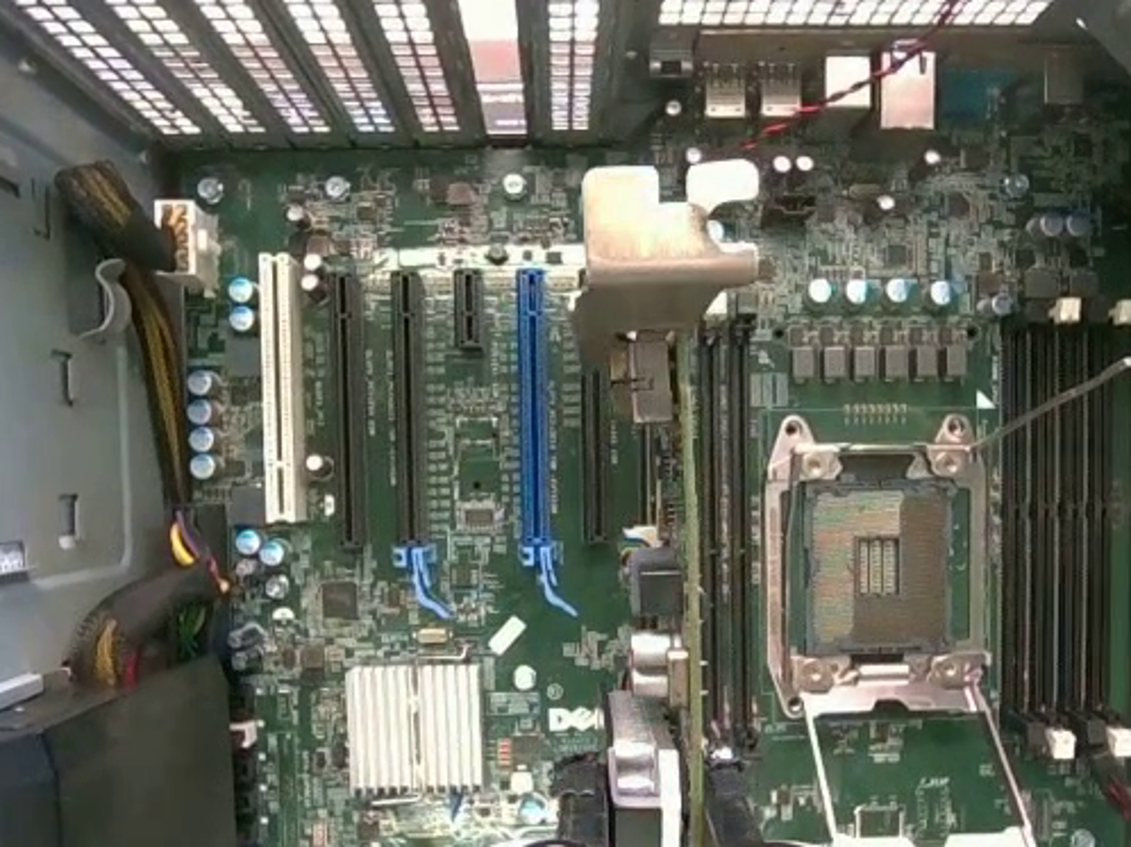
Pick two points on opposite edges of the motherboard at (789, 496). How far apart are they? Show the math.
Real size ~ 31.2 cm
Edge pixels: (208, 505), (1127, 491)
Apparent size = sqrt((1127 - 208)**2 + (505 - 491)**2) = 919 px
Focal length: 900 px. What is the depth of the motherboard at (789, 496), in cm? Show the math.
Depth = focal length * real size / apparent size = 900 * 31.2 / 919 = 30.6 cm
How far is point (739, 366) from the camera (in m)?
0.299
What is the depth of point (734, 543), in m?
0.301
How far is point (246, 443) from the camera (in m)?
0.295
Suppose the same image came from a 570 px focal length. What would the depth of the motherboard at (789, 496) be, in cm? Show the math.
Depth = focal length * real size / apparent size = 570 * 31.2 / 919 = 19.4 cm
